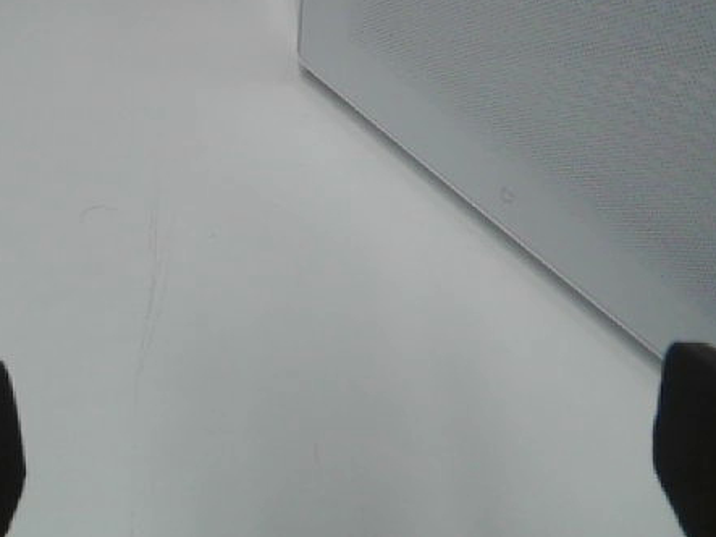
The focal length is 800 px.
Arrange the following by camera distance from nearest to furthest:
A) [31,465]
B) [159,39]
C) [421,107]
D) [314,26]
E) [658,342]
1. [31,465]
2. [658,342]
3. [421,107]
4. [314,26]
5. [159,39]

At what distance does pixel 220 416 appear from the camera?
1.270 ft

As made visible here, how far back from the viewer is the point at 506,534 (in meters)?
0.368

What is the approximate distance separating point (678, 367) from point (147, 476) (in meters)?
0.298

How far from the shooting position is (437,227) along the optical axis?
1.540 ft

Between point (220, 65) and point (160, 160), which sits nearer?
point (160, 160)

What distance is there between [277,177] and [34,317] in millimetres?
158

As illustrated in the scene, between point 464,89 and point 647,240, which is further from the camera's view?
point 464,89

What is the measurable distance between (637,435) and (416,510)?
0.390 feet

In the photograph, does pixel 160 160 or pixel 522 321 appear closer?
pixel 522 321

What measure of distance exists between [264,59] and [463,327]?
0.243m

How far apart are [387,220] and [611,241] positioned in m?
0.130

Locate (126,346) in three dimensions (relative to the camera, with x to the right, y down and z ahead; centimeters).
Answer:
(-11.6, 3.9, 40.4)

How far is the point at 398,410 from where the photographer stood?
0.399m

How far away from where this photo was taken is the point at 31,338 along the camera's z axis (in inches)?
15.83

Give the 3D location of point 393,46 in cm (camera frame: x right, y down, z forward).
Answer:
(2.0, -12.6, 44.6)

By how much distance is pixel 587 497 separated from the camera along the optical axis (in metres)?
0.382

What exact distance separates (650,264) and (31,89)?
386 mm

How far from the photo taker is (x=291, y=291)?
0.433 m

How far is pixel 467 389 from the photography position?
0.409 metres

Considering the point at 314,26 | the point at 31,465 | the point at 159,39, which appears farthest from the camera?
the point at 159,39

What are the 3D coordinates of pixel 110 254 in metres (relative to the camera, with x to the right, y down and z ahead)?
(-0.135, -0.008, 0.436)

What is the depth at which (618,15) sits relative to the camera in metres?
0.326
